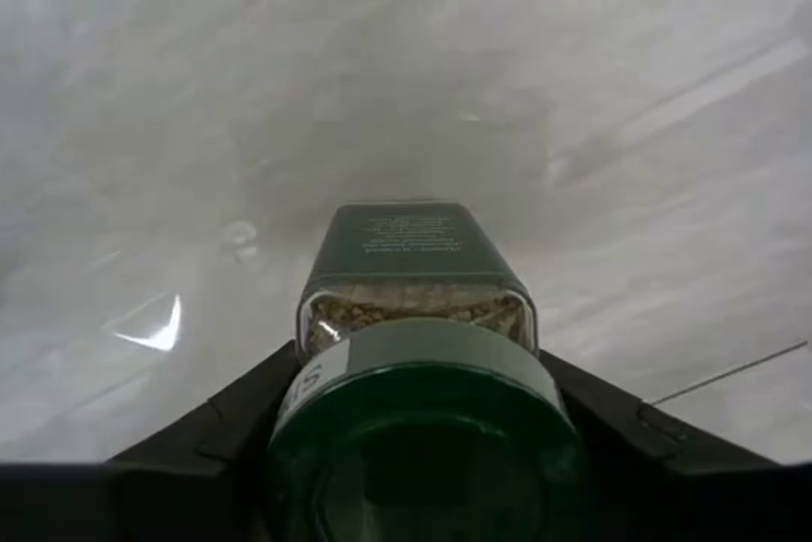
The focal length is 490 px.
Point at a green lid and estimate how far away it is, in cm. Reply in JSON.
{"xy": [426, 450], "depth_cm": 6.4}
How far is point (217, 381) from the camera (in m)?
0.192
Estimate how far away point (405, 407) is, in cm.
6.3
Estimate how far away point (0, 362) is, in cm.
19.1
